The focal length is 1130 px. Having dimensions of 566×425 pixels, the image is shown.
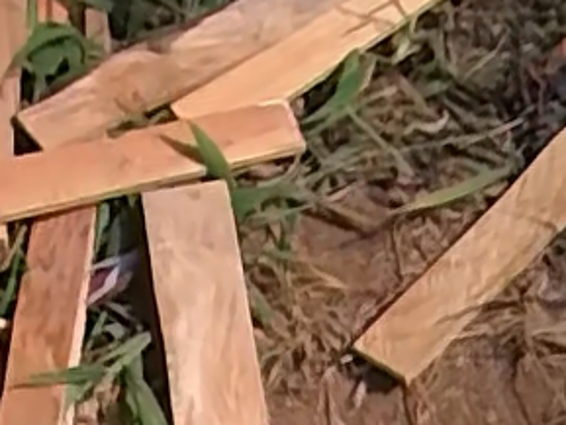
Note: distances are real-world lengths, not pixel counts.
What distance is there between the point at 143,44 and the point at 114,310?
22.6 cm

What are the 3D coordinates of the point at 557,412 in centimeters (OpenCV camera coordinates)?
(14.8, 10.8, 61.3)

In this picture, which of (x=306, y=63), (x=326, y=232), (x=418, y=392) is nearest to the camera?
(x=418, y=392)

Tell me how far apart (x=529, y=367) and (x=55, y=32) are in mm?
424

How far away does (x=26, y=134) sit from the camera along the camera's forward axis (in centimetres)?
77.0

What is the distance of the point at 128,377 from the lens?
0.661 meters

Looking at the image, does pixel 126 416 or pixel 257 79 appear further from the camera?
pixel 257 79

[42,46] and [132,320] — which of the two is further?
[42,46]

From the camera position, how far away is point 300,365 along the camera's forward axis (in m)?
0.651

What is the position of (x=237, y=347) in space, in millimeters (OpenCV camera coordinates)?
(-26, 79, 656)

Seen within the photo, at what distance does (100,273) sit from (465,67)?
293 mm

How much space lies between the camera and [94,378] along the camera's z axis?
65.8cm

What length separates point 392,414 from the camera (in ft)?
2.078

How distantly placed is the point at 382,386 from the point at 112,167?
229 mm

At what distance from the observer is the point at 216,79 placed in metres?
0.780

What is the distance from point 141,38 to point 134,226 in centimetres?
18.5

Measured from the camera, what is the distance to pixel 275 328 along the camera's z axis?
676 mm

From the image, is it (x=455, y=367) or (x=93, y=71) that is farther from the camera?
(x=93, y=71)

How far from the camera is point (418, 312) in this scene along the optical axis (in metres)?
0.651

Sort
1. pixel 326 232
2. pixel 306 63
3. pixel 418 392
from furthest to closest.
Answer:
pixel 306 63, pixel 326 232, pixel 418 392

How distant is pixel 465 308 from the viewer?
0.644 metres

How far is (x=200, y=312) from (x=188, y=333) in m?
0.018

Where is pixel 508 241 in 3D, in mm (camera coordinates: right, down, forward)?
(131, 17, 664)
